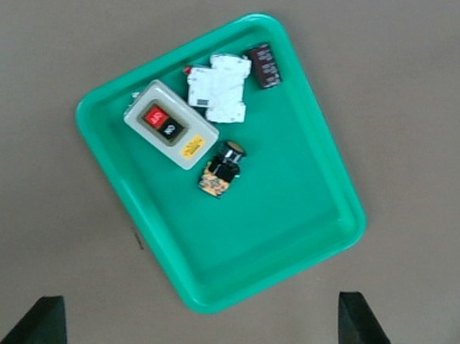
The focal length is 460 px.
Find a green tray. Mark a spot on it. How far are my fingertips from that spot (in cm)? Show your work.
Where the fingertips would meet: pixel (204, 303), depth: about 16.4 cm
Green tray: pixel (290, 213), depth: about 62.1 cm
Ahead = object depth - fingertip depth = 62.1 - 16.4 = 45.7 cm
Right of the fingertips: about 8.6 cm
Down from the fingertips: about 5.2 cm
Total distance = sqrt(ahead^2 + right^2 + down^2) = sqrt(45.7^2 + 8.6^2 + 5.2^2) = 46.8 cm
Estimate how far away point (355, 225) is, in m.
0.612
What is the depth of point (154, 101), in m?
0.512
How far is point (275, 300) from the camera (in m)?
0.657
